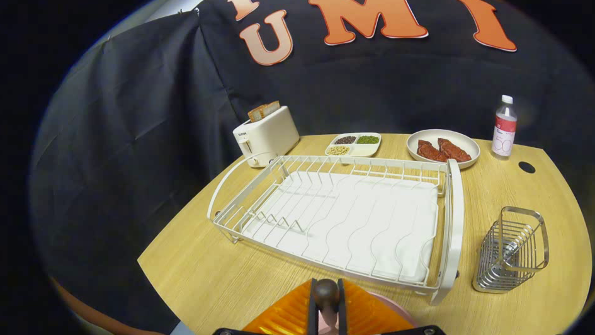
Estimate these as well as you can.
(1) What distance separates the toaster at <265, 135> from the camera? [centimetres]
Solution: Its depth is about 59.2 centimetres.
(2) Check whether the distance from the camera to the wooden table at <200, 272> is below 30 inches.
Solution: Yes
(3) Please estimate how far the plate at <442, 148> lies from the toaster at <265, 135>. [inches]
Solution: That's roughly 19.1 inches.
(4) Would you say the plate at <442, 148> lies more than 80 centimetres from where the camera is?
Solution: No
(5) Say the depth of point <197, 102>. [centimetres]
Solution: Close to 95.2 centimetres.
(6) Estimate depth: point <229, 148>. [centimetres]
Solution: Depth: 109.7 centimetres.
